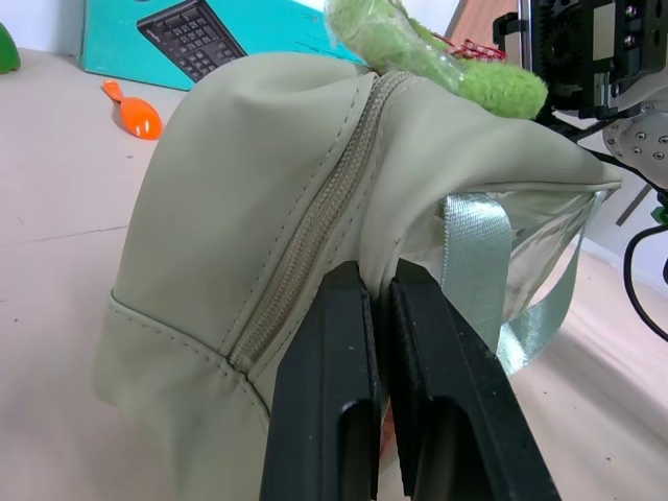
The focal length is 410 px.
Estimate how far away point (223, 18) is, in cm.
58.3
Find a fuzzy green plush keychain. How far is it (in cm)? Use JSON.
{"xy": [377, 28], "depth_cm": 13.3}
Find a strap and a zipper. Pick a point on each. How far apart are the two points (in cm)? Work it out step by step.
Strap: pixel (478, 240), depth ≈ 10.5 cm
Zipper: pixel (303, 253), depth ≈ 10.9 cm
Difference in the image plane ≈ 4.5 cm
Depth difference = 10.9 - 10.5 = 0.4 cm
Total distance = √(difference in the image plane² + depth difference²) = √(4.5² + 0.4²) = 4.5 cm
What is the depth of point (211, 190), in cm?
11.6
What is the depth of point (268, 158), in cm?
10.9
